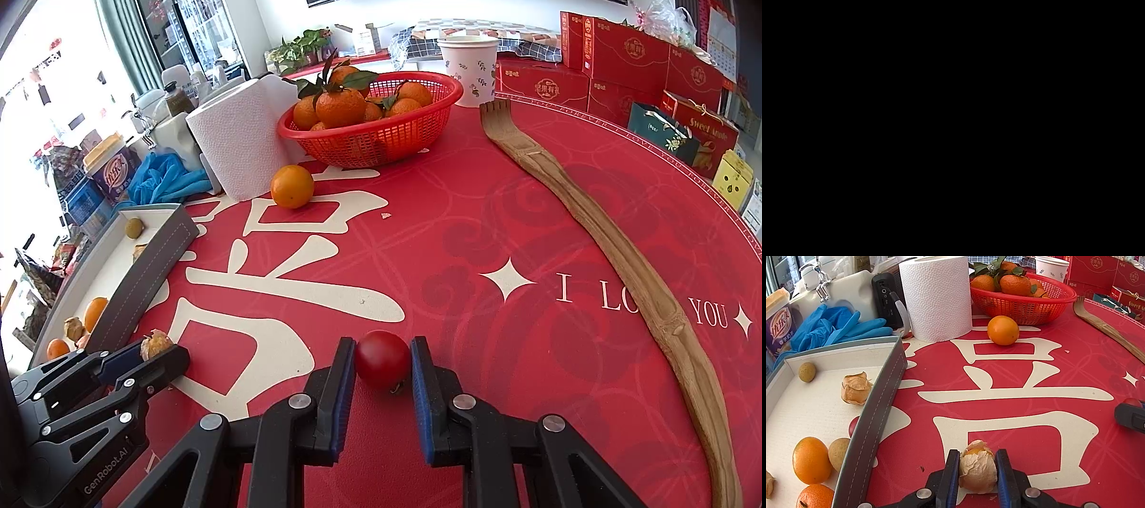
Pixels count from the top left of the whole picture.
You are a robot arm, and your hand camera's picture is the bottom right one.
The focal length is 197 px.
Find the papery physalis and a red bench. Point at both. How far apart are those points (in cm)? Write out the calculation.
Papery physalis: at (977, 471), depth ≈ 10.1 cm
Red bench: at (1044, 368), depth ≈ 19.0 cm
Difference in the image plane ≈ 10.2 cm
Depth difference = 19.0 - 10.1 = 8.9 cm
Straight-line distance = √(difference in the image plane² + depth difference²) = √(10.2² + 8.9²) = 13.5 cm
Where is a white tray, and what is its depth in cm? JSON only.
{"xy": [875, 409], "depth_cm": 13.3}
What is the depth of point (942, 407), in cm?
16.0
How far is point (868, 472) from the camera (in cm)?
11.6
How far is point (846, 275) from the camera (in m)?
0.177
